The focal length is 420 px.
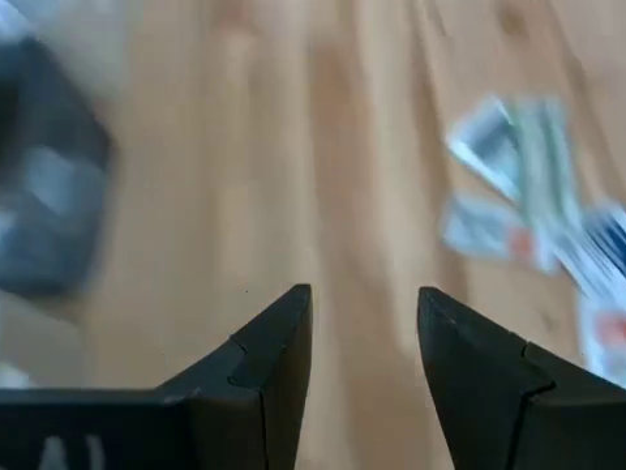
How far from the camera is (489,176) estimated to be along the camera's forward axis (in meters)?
0.261

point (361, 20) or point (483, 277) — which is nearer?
point (483, 277)

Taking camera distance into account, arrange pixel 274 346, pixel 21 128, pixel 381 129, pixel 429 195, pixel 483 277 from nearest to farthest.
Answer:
pixel 274 346, pixel 483 277, pixel 429 195, pixel 381 129, pixel 21 128

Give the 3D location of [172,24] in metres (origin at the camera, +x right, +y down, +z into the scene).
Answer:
(-0.115, -0.173, 0.352)

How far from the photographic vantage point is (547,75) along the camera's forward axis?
28.4 centimetres

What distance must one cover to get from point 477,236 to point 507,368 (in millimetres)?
198

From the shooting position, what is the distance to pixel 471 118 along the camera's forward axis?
0.280m

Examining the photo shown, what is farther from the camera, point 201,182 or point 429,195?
point 201,182

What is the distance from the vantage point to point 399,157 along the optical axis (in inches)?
10.90

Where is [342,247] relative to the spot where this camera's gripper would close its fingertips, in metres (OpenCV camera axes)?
(0.003, -0.012, 0.151)

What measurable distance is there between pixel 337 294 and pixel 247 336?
0.175 m

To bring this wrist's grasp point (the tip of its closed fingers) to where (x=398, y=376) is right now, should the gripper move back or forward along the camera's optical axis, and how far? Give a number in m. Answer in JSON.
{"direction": "forward", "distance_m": 0.118}

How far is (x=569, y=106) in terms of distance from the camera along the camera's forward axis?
27.3 cm

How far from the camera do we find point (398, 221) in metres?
0.260

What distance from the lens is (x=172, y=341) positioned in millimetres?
253

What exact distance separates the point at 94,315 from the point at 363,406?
6.79 inches

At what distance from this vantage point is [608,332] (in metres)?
0.218

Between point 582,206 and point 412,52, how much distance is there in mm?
159

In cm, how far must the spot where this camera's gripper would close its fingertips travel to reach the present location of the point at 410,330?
13.7

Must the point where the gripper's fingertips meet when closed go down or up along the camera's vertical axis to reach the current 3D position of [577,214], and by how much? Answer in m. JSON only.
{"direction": "up", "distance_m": 0.032}

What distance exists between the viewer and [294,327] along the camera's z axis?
80 millimetres

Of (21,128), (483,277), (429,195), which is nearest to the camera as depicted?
(483,277)

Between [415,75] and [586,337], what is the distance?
20.2 centimetres

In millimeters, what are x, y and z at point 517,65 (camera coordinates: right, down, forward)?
(144, -119, 290)

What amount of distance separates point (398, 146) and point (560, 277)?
0.127 metres

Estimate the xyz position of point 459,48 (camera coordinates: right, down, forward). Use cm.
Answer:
(10.7, -13.6, 30.3)
